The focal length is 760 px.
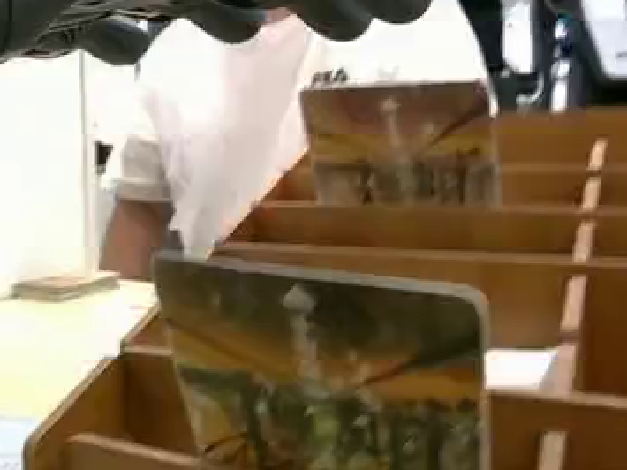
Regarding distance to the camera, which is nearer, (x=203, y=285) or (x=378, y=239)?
(x=203, y=285)

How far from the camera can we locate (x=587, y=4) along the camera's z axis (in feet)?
6.011

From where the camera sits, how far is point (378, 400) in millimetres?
119

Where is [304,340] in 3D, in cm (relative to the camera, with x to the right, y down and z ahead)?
(-0.2, 1.6, 11.9)

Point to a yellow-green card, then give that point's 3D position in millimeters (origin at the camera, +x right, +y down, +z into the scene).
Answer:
[327,377], at (2, 22, 121)

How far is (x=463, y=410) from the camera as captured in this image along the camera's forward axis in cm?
11.4

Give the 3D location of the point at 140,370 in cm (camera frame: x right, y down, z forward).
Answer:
(-4.1, 3.1, 17.6)

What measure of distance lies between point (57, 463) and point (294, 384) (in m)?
0.061

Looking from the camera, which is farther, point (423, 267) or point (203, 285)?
point (423, 267)

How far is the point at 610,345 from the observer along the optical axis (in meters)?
0.179

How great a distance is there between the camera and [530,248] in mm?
205

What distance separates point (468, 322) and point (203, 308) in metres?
0.042

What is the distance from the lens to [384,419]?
4.74 inches

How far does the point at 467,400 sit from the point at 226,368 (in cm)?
3.9

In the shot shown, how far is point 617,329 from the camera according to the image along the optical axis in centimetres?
17.8

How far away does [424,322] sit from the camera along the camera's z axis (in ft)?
0.361

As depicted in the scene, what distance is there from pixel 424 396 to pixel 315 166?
4.66 inches
